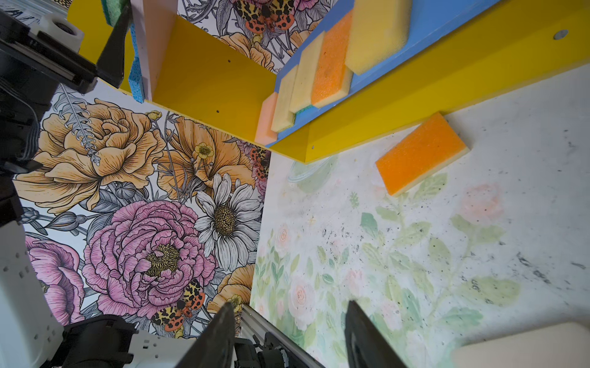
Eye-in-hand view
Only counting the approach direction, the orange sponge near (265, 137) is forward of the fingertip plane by 16.4 inches.
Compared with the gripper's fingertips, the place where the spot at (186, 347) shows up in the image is lower.
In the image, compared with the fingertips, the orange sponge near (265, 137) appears higher.
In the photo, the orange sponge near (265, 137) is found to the left of the gripper.
